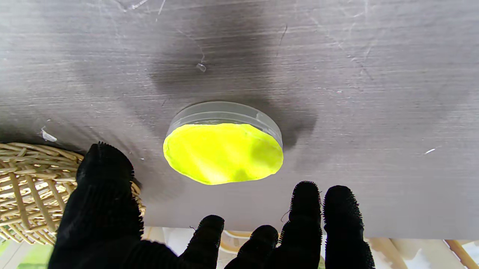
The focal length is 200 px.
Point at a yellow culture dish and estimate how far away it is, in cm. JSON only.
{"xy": [220, 153], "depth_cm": 15.1}
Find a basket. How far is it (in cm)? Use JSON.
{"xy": [39, 167], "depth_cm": 17.1}
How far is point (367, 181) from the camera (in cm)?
21.9
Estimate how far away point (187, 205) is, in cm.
34.3
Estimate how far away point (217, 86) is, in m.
0.118
